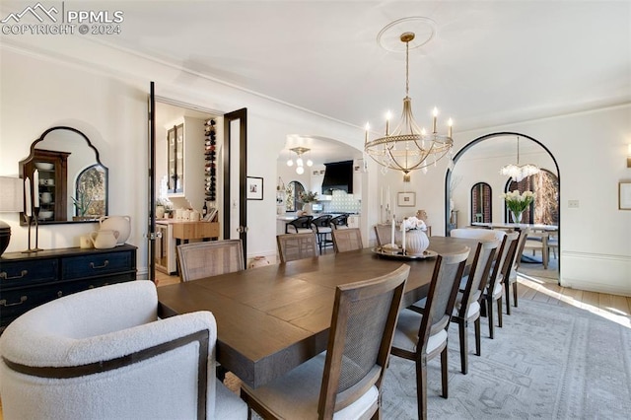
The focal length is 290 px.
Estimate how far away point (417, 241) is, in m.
2.533
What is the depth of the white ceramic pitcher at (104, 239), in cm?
250.6
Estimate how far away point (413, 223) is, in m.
2.762
